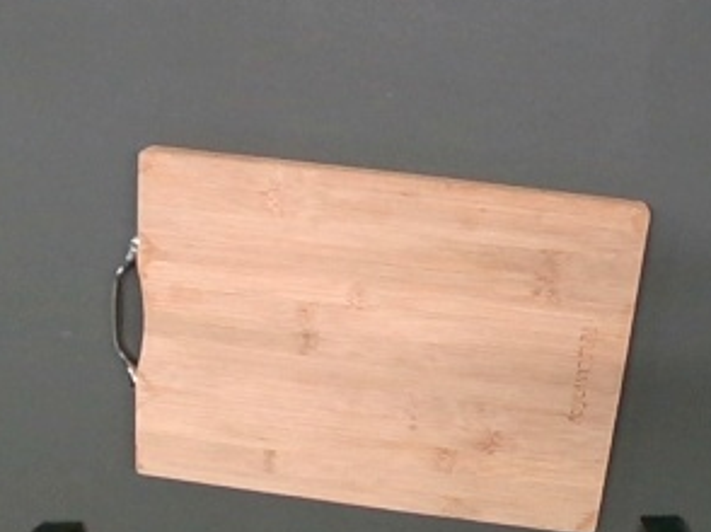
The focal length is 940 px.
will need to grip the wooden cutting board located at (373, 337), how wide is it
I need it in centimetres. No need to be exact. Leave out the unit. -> 33
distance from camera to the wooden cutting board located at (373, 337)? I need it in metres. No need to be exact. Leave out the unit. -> 0.63
